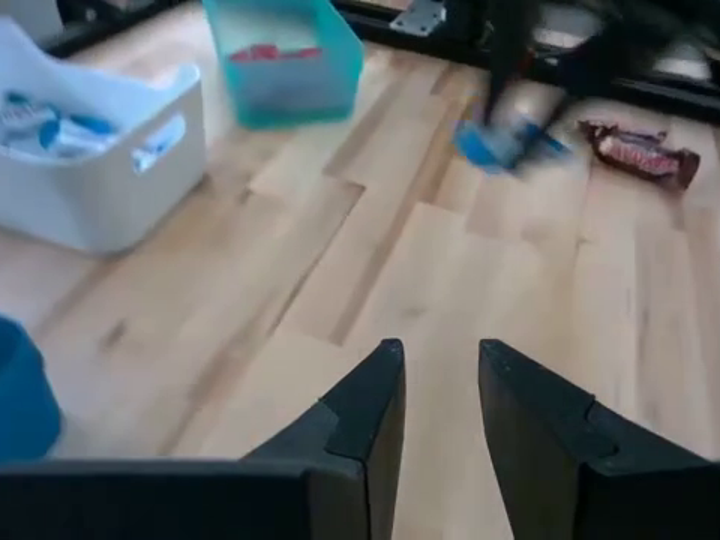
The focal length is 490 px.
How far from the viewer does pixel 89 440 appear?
0.830ft

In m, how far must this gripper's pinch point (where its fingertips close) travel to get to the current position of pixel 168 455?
0.195

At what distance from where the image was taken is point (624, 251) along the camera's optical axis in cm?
36.7

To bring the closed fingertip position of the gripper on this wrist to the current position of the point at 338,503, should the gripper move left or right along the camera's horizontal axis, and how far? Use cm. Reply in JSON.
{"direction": "left", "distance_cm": 2.1}

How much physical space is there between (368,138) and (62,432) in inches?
12.94

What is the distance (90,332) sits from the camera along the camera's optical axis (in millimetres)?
298

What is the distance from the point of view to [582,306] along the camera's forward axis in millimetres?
325

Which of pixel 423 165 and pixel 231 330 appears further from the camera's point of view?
pixel 423 165

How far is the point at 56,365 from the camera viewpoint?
0.282 meters

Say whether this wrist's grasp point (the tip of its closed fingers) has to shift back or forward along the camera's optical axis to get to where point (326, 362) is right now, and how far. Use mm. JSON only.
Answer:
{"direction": "forward", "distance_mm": 181}

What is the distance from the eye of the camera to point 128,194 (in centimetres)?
31.9

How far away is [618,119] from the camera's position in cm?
51.4

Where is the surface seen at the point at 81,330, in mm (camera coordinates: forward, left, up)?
(299, 163, -36)

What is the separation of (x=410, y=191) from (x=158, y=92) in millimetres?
210

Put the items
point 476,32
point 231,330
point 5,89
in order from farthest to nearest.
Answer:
point 476,32
point 5,89
point 231,330

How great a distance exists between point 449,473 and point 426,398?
4.4cm

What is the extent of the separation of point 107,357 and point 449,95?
41.7cm

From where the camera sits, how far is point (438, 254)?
1.166 ft

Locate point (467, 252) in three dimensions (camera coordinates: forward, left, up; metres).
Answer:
(0.358, -0.081, 0.013)

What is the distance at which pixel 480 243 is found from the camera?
365mm

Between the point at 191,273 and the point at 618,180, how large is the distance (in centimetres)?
37.5

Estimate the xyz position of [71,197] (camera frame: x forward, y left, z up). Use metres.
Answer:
(0.297, 0.168, 0.043)

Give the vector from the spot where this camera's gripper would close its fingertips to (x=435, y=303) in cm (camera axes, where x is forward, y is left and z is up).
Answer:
(21.5, -3.2, -0.3)

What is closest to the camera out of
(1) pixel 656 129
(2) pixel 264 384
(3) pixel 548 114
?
(3) pixel 548 114

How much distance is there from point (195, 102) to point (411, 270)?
0.638 ft

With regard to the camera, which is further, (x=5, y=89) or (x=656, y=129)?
(x=656, y=129)
